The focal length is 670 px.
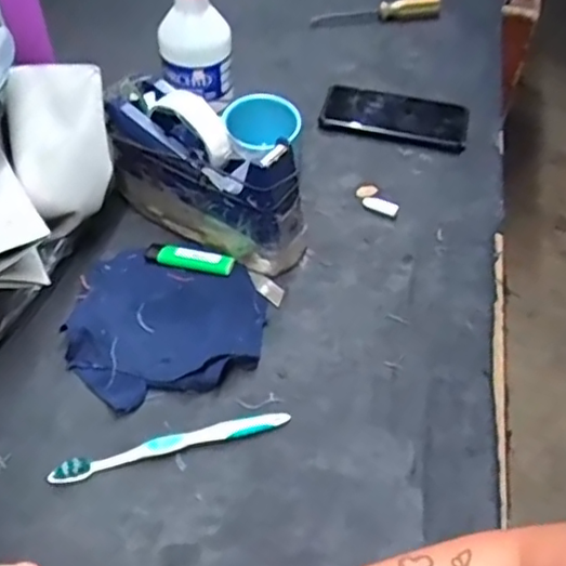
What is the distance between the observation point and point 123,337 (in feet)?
1.83

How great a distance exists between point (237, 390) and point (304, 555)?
145 mm

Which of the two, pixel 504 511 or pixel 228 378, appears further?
pixel 228 378

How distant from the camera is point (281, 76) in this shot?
82.2 centimetres

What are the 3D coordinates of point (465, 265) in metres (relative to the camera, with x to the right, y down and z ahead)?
(0.175, -0.016, 0.637)

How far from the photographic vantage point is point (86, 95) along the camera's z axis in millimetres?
590

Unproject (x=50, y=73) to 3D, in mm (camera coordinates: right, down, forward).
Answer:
(-212, -191, 619)

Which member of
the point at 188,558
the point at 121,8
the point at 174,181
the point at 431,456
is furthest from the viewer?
the point at 121,8

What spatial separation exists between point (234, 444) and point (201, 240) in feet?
0.69

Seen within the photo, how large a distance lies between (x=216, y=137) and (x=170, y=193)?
71 mm

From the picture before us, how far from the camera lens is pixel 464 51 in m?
0.82

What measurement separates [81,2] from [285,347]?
727 mm

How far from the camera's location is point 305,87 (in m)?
0.82

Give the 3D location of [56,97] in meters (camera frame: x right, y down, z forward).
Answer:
(-0.200, -0.164, 0.602)

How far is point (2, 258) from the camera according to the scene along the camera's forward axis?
502 millimetres

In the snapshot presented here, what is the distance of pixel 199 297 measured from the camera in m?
0.60

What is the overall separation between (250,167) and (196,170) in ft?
0.20

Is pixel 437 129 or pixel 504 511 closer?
pixel 504 511

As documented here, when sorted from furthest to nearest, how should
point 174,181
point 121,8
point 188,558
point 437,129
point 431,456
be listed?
point 121,8 > point 437,129 > point 174,181 > point 431,456 > point 188,558

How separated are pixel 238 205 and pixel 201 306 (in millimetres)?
95

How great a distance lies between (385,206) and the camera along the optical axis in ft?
2.20

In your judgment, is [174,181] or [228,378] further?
[174,181]

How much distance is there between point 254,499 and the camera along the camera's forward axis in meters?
0.49
